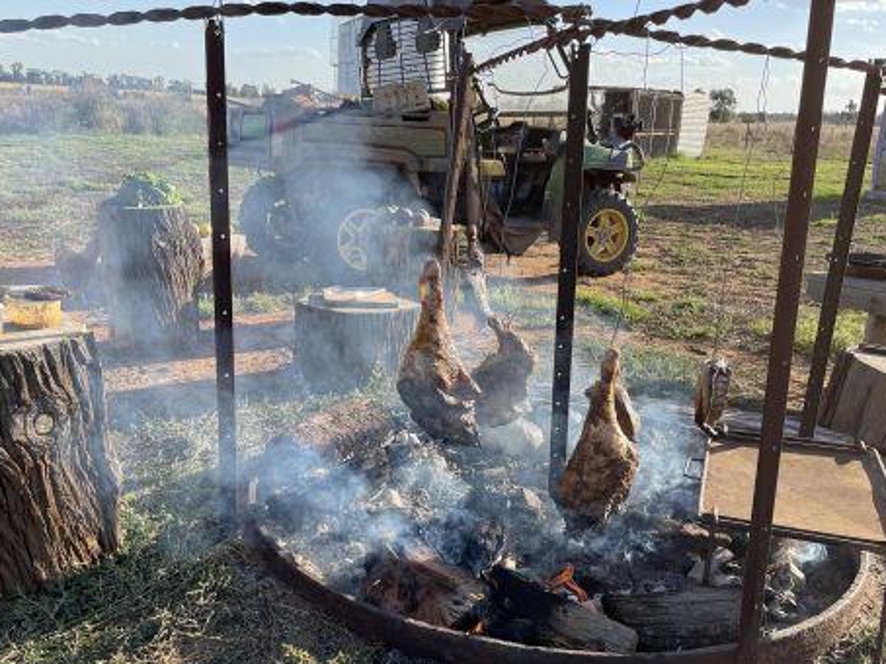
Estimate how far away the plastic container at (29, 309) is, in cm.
372.1
